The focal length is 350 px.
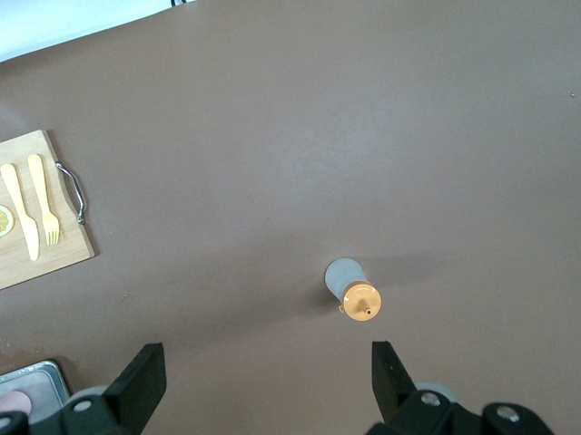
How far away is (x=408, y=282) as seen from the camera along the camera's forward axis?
0.647 metres

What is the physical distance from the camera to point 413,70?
0.621 metres

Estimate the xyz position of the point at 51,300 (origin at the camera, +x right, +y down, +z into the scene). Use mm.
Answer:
(-445, 150, 641)

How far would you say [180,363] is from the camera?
65.2cm

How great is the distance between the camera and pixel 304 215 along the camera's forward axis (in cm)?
63.6

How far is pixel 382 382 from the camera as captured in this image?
0.429ft

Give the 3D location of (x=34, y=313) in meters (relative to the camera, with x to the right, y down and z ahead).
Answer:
(-0.478, 0.174, 0.642)

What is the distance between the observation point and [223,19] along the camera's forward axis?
61.1 cm

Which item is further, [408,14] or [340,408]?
[340,408]

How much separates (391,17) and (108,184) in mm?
585

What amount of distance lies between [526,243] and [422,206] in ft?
0.687

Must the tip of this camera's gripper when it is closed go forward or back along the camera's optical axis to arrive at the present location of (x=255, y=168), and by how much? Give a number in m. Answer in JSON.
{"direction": "forward", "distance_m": 0.466}

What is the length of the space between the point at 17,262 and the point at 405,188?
70.5 cm

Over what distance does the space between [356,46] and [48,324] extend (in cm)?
75.5

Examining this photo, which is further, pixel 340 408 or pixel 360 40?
pixel 340 408

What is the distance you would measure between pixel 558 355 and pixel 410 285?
1.042 ft

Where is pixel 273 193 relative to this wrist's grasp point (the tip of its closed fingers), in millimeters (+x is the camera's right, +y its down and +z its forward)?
(-23, -106, 469)

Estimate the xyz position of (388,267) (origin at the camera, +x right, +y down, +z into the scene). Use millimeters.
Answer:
(177, 90, 644)

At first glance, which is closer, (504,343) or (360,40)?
(360,40)

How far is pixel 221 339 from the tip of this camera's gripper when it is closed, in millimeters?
527

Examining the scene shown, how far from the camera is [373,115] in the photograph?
2.052 feet

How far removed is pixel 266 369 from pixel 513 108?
0.658 meters

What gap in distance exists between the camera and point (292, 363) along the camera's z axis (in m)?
0.655

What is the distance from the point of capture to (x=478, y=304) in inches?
25.64

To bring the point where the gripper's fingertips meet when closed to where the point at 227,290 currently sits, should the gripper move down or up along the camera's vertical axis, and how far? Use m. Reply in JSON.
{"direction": "down", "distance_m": 0.071}
